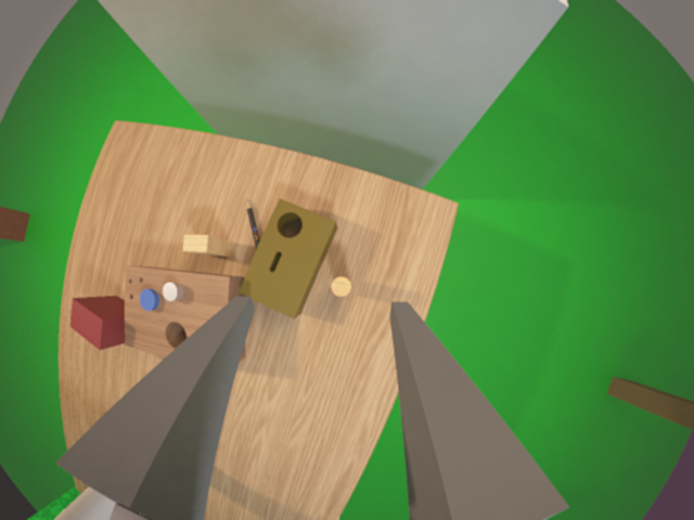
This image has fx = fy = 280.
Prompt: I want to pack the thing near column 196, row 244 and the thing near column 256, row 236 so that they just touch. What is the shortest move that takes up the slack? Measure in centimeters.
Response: roughly 4.1 cm

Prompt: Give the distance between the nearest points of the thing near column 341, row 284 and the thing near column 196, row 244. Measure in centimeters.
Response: roughly 18.1 cm

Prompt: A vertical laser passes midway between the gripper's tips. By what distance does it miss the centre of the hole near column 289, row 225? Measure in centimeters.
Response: roughly 11.1 cm

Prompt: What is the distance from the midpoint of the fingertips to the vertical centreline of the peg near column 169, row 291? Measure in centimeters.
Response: roughly 24.3 cm

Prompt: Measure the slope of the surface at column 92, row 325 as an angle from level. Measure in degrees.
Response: roughly 0 deg

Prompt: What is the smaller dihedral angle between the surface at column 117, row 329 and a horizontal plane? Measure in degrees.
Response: roughly 90 deg

